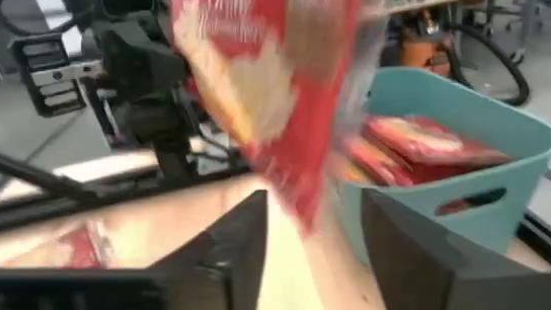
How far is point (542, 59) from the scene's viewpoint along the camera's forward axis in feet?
9.398

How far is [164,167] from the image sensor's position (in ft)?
1.613

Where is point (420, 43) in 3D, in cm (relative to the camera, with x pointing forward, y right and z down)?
(257.7, 117.1, -90.2)

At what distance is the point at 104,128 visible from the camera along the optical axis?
2.556 m

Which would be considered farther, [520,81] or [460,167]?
[520,81]

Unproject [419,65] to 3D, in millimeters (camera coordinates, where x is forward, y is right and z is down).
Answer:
(2642, 1189, -739)

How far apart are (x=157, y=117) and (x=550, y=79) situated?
10.352 ft

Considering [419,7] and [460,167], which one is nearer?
[460,167]

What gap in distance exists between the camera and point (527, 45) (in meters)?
3.138

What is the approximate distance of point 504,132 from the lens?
1.006 ft

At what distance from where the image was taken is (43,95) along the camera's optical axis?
0.232 meters

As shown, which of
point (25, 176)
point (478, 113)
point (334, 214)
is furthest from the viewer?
point (25, 176)

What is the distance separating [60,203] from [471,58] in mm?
3363

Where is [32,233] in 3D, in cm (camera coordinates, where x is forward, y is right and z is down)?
(47.9, -35.2, 11.4)

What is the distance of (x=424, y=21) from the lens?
267.7cm

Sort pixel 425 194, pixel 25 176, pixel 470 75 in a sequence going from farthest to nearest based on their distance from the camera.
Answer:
pixel 470 75, pixel 25 176, pixel 425 194

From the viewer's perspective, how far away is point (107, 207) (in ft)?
1.644

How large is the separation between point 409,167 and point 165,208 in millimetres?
338

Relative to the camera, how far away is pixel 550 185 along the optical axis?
61.81 inches

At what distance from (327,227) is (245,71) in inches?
10.53

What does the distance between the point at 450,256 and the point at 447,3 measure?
11.033ft

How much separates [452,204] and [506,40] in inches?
152.14

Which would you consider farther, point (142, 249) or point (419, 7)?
point (419, 7)
